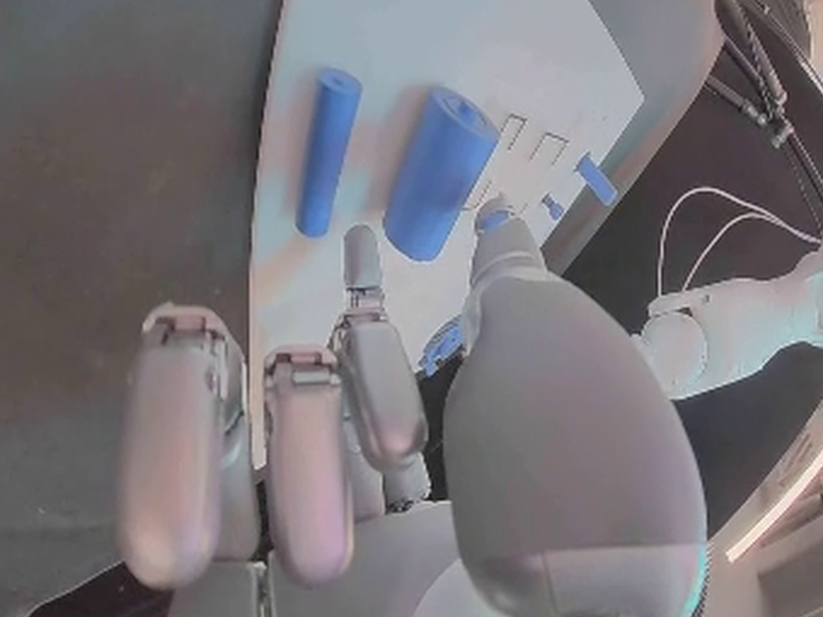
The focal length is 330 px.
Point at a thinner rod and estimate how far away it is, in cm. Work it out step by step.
Position in the image: (330, 148)
Edge pixels: (312, 235), (342, 71)
Size in pixels = sqrt((342 - 312)^2 + (235 - 71)^2) = 167 px
Physical size: about 5.0 cm
Depth = focal length * physical size / size in pixels = 330 * 5.0 / 167 = 9.9 cm
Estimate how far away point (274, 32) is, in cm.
7.6
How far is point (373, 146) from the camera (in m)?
0.13
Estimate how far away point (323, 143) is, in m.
0.10
